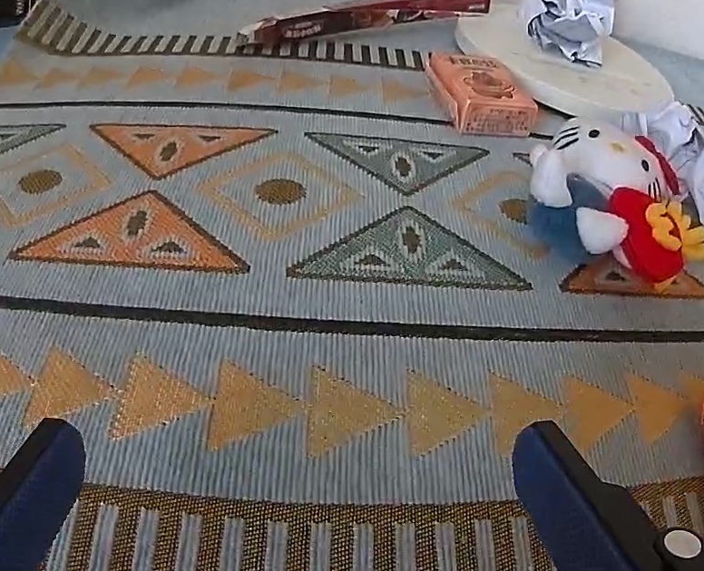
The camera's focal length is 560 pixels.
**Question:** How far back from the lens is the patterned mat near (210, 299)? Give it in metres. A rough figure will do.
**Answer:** 0.17m

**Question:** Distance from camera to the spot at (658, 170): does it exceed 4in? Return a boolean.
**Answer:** true

